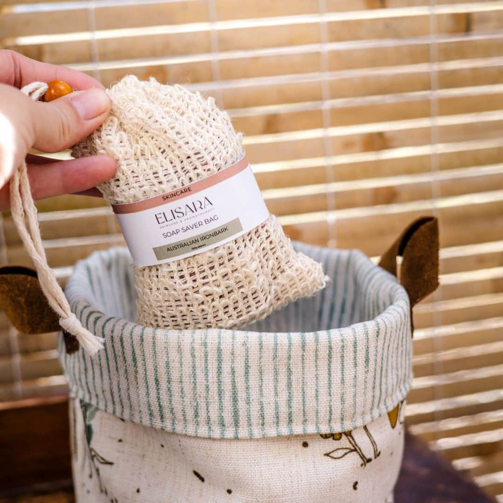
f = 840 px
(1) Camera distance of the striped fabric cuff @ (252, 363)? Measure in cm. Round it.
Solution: I'd say 41cm.
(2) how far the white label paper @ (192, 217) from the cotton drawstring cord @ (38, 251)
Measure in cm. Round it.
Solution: About 8cm, straight-line.
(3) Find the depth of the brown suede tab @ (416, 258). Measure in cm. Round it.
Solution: Its depth is about 50cm.
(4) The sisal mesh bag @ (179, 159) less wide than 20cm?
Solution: yes
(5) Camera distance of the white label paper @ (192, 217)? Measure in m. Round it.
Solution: Somewhere near 0.42m.
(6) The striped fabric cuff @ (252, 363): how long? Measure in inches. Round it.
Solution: close to 7in
